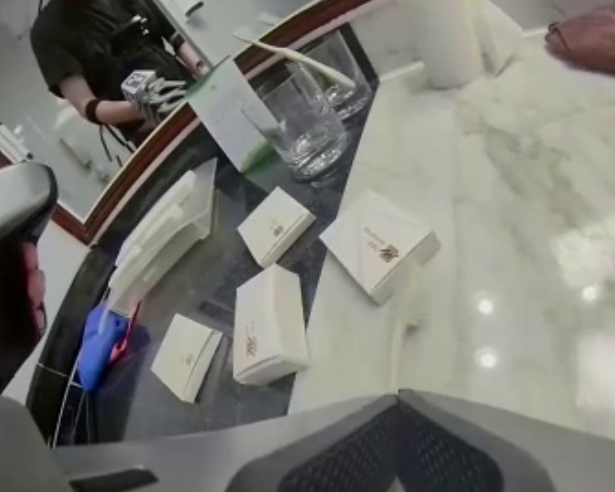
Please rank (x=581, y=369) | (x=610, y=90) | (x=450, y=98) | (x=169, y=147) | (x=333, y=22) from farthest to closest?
(x=169, y=147) → (x=333, y=22) → (x=450, y=98) → (x=610, y=90) → (x=581, y=369)

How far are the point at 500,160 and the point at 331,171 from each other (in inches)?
6.49

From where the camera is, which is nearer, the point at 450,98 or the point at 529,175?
the point at 529,175

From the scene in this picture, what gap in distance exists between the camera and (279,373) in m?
0.16

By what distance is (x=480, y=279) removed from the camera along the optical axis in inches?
4.72

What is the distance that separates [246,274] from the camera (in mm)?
265

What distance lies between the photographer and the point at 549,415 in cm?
6.9

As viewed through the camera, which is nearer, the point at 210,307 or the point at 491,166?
the point at 491,166

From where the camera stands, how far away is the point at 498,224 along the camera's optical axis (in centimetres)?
12.8

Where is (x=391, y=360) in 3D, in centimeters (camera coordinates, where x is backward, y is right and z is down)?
(-12.9, 4.0, 5.9)

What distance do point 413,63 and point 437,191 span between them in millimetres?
263

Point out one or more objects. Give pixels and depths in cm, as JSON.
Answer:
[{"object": "thin white strip", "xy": [393, 377], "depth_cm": 12.3}]

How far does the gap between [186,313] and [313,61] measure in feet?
1.02

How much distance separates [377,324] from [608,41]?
0.999ft

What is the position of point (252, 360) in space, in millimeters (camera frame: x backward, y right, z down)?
(-156, -33, 64)

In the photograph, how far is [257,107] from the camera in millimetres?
250

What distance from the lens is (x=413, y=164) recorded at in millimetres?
203

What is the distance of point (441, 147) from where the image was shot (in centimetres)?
19.4
